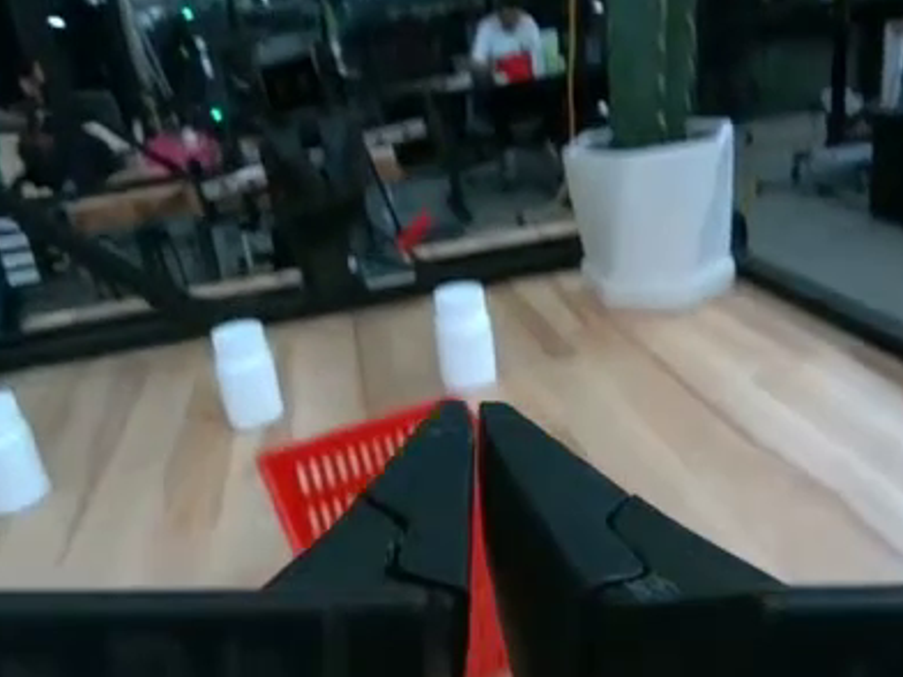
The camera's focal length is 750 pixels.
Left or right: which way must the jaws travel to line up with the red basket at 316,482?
Easy: left.

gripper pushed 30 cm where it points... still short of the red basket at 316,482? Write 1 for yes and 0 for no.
0

